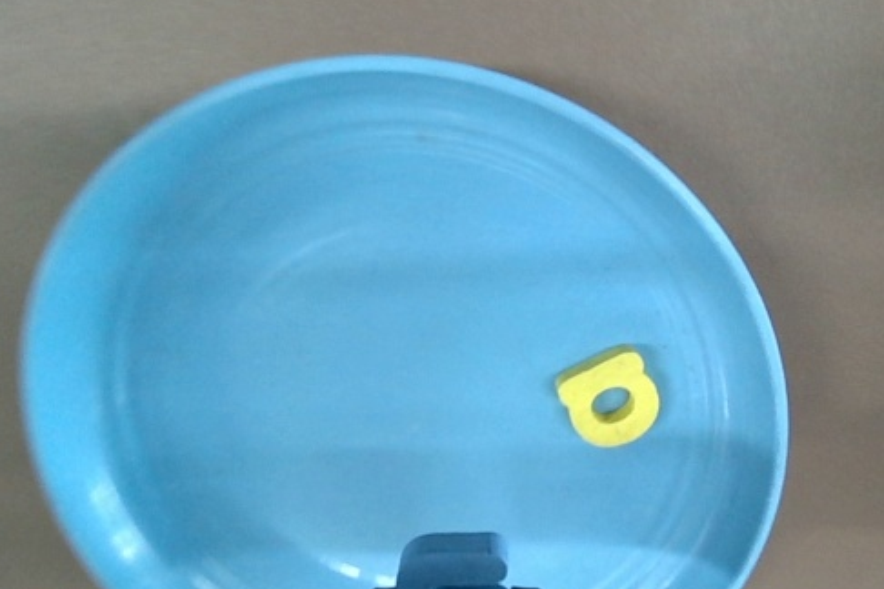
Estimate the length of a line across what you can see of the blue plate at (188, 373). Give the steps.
Actual span ≈ 19.1 cm
Edges: (20, 382), (782, 371)
Span in pixels = sqrt((782 - 20)^2 + (382 - 371)^2) = 762 px
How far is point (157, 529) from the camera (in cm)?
21.1
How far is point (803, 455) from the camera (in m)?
0.204
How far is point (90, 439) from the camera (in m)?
0.195
